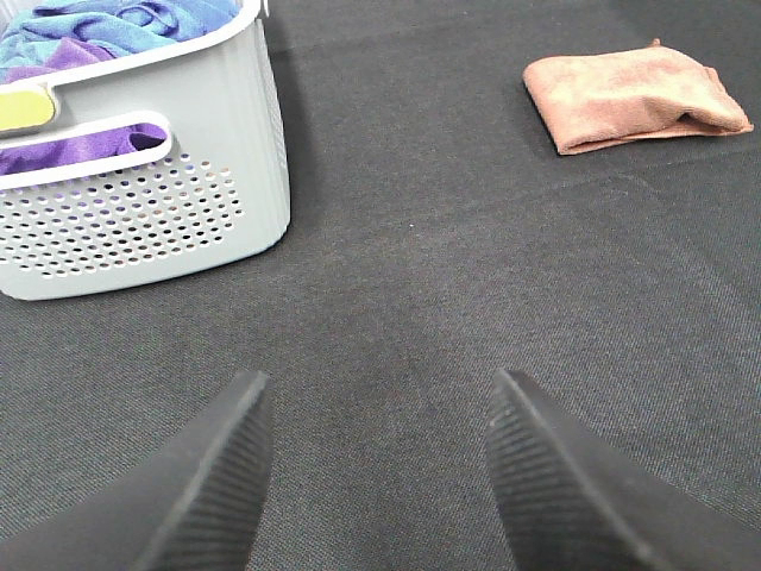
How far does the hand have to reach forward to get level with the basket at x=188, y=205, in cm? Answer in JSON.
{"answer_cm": 29.2}
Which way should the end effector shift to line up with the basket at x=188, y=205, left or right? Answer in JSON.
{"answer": "left"}
